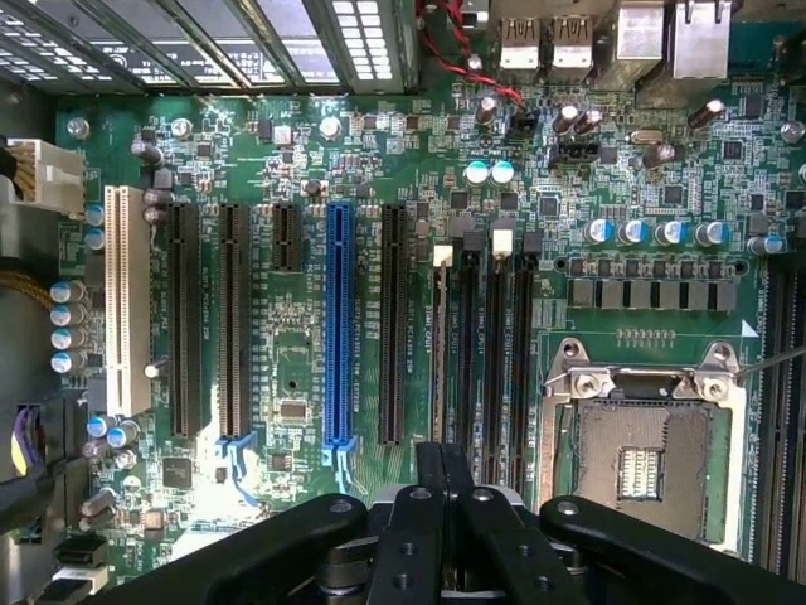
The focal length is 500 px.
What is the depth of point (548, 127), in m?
0.183
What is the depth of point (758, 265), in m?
0.182
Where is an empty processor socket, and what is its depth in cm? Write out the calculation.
Position in the image: (642, 461)
Endpoints: (578, 466), (706, 471)
Span in pixels = sqrt((706 - 578)^2 + (471 - 466)^2) = 128 px
Actual span ≈ 4.8 cm
Distance = focal length * actual span / span in pixels = 500 * 4.8 / 128 = 18.8 cm
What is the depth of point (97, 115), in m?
0.193
